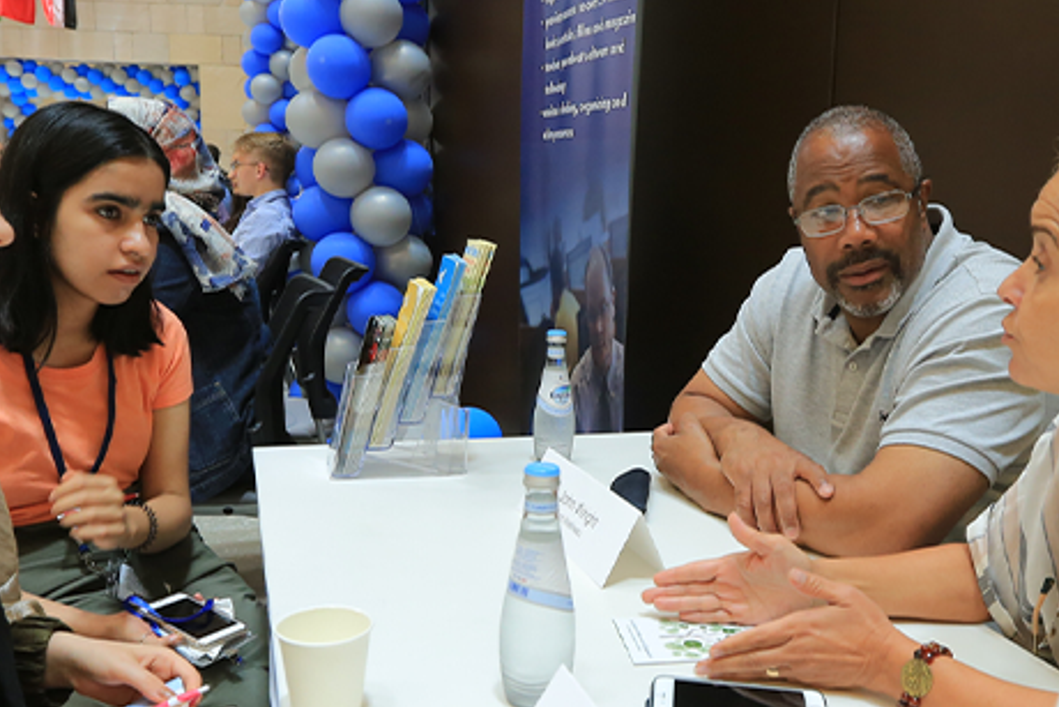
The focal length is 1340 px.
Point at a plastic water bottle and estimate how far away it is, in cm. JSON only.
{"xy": [537, 597], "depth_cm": 86.7}
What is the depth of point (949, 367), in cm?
134.1
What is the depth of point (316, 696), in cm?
84.0
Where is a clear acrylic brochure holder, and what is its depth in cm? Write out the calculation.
Position in the image: (406, 424)
Endpoints: (332, 464), (466, 374)
Size in pixels = √((466 - 332)² + (464 - 374)²) = 161 px
True size ≈ 17.8 cm
Depth = focal length · true size / size in pixels = 1340 · 17.8 / 161 = 148.1 cm
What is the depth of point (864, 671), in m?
0.915
